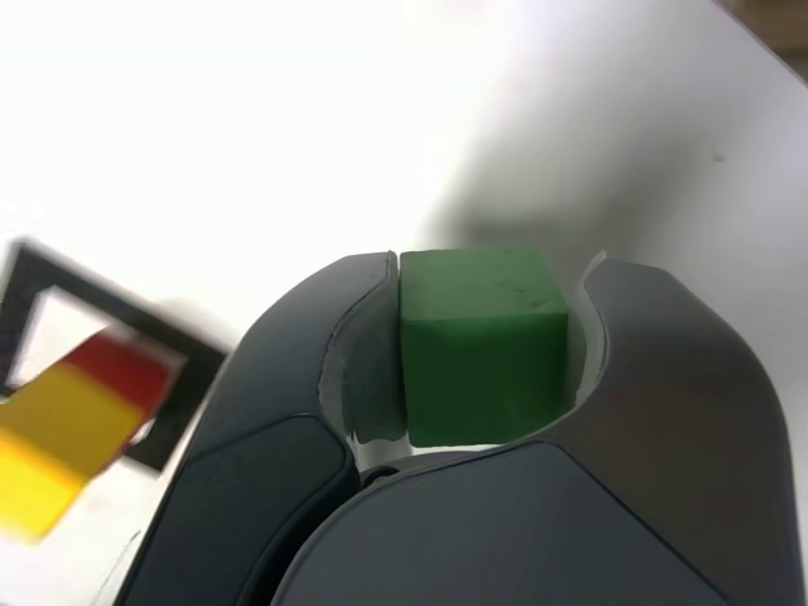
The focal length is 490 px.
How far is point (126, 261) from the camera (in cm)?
22.2
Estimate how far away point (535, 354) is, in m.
0.108
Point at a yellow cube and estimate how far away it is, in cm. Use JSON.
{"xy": [52, 436], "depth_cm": 17.7}
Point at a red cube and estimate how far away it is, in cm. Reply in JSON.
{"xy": [124, 370], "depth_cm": 22.8}
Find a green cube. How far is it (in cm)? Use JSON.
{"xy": [481, 344], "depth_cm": 10.7}
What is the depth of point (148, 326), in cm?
23.5
